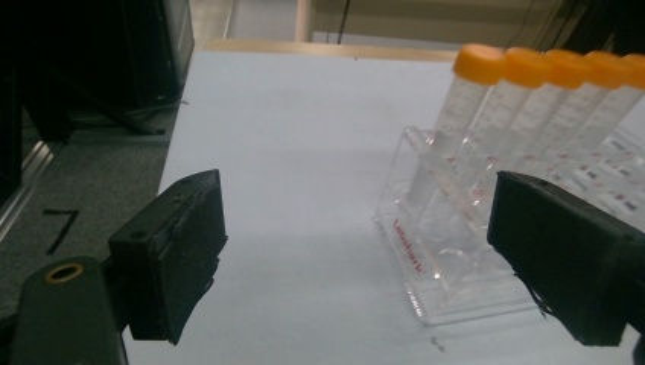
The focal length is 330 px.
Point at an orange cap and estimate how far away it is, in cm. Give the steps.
Location: (478, 66)
Edge pixels: (457, 58), (503, 69)
Span in the image = sqrt((503 - 457)**2 + (69 - 58)**2) = 47 px
Actual span ~ 2.0 cm
Depth = focal length * actual span / span in the image = 330 * 2.0 / 47 = 14.0 cm
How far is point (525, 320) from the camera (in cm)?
18.5
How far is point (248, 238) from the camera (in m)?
0.20
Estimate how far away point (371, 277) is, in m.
0.19
